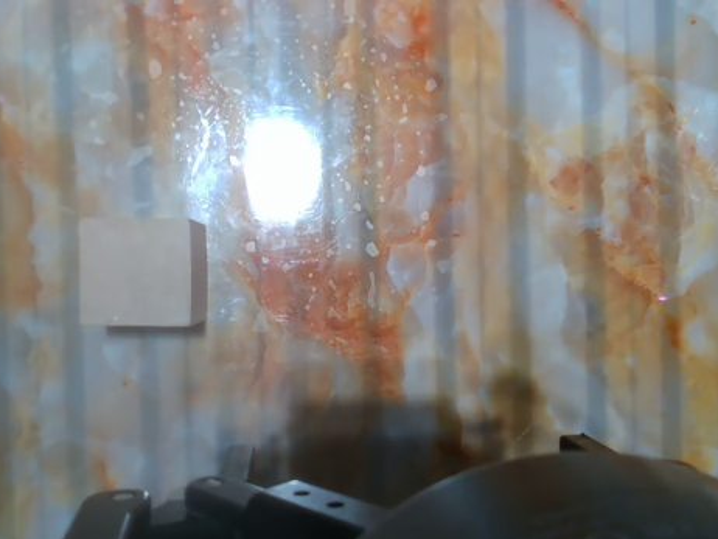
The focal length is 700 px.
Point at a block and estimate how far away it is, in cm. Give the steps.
Pixel: (143, 255)
Endpoints: (143, 219), (143, 325)
Span in the image = 325 - 219 = 106 px
Real span: about 5.5 cm
Distance from the camera = focal length * real span / span in the image = 700 * 5.5 / 106 = 36.3 cm
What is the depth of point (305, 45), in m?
0.425
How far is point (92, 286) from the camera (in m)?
0.369
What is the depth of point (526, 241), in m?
0.427
